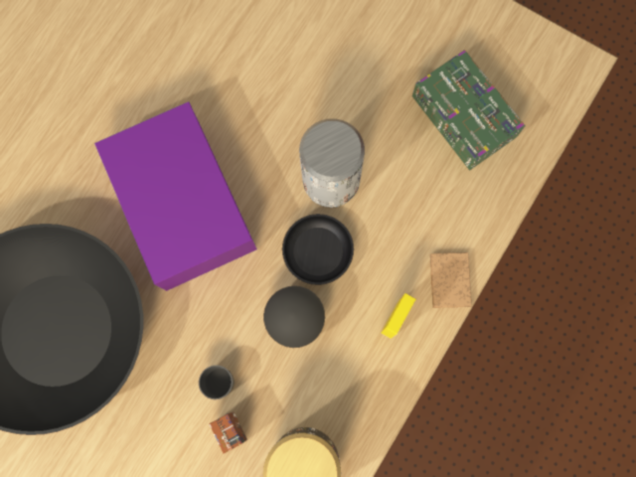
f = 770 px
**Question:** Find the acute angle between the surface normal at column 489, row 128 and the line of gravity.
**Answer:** about 0°

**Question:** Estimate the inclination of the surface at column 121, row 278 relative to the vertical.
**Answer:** about 36°

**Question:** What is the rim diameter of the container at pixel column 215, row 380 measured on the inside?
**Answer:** about 34 mm

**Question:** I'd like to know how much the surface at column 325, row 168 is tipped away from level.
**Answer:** about 0°

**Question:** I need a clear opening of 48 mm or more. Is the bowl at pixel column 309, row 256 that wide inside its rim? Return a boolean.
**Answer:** true

